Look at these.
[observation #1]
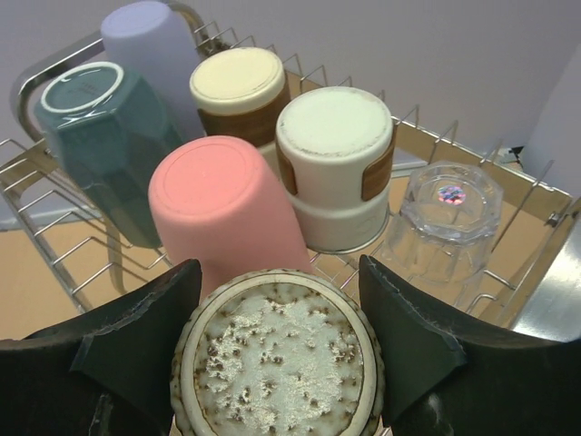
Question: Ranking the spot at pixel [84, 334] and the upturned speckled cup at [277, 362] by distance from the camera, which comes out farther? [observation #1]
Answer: upturned speckled cup at [277, 362]

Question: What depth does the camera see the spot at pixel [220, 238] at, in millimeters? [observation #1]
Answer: 147

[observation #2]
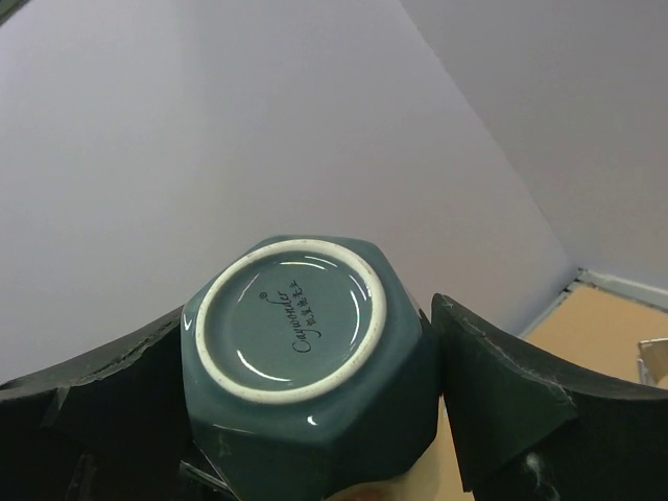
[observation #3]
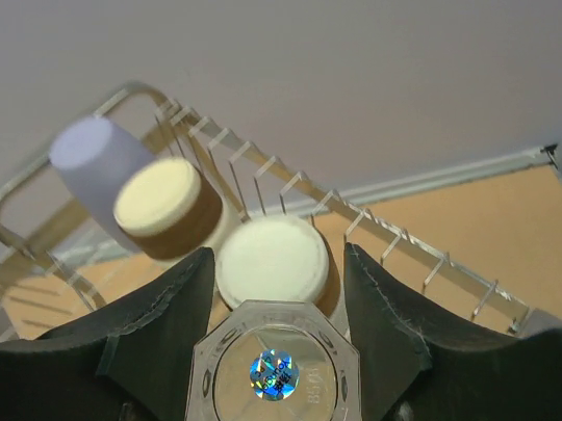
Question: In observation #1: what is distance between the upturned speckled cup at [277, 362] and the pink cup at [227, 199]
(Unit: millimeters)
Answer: 72

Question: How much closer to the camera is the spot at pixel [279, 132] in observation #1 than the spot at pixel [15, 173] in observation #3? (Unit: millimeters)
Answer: 156

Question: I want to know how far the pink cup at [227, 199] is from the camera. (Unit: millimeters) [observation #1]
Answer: 145

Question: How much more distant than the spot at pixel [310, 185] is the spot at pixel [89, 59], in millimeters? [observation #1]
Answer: 113

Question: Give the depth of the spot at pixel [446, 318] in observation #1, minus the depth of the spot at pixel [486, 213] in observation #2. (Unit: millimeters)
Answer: -692

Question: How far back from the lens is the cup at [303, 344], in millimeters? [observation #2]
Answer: 93

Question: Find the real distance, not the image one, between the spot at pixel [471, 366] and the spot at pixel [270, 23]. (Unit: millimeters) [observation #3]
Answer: 494

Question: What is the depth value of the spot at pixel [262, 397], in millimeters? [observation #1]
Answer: 90

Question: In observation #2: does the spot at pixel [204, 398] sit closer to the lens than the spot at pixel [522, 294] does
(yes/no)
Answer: yes

